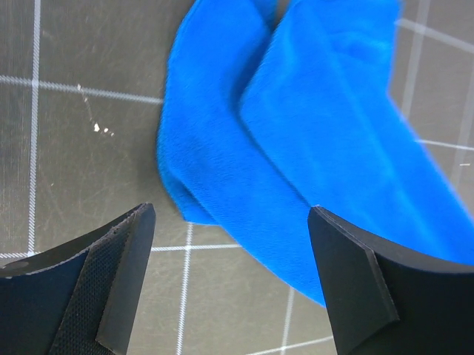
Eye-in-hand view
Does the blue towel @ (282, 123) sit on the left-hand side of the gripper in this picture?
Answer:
No.
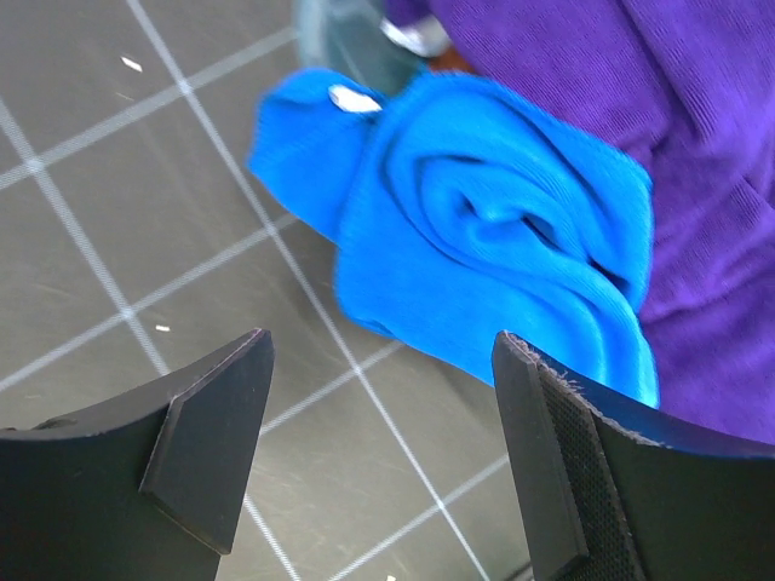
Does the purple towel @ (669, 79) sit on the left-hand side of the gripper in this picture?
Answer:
No.
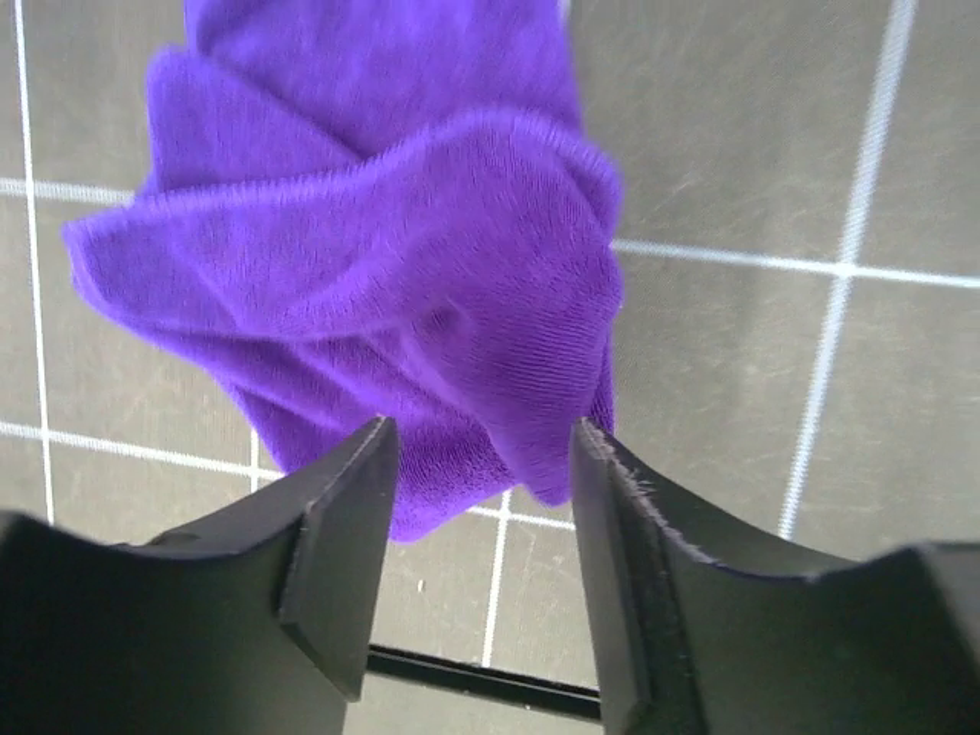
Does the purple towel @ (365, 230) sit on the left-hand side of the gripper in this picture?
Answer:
Yes.
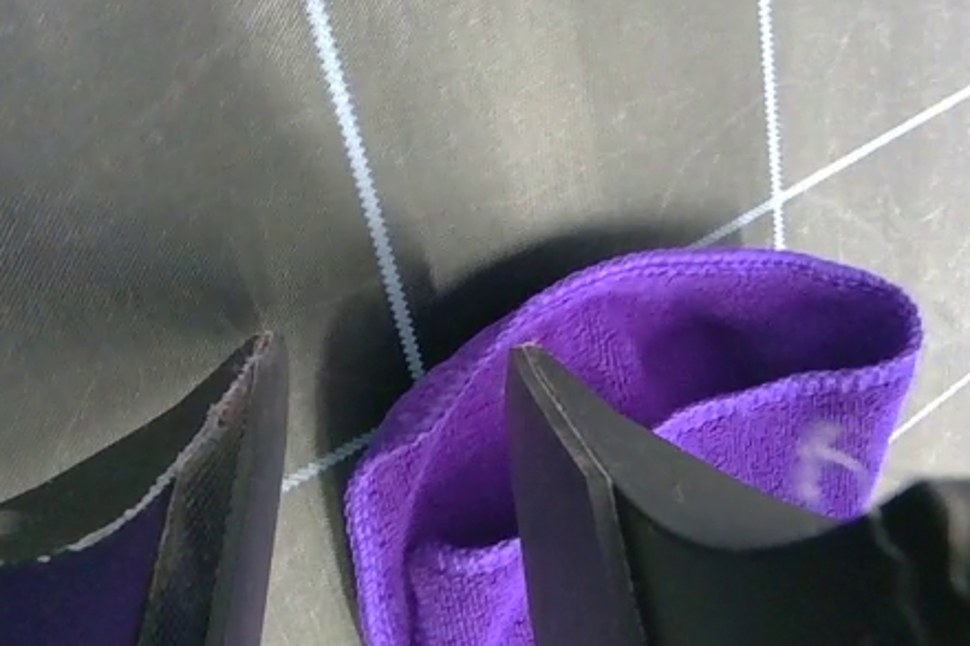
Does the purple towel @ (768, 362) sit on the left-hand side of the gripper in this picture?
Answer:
No.
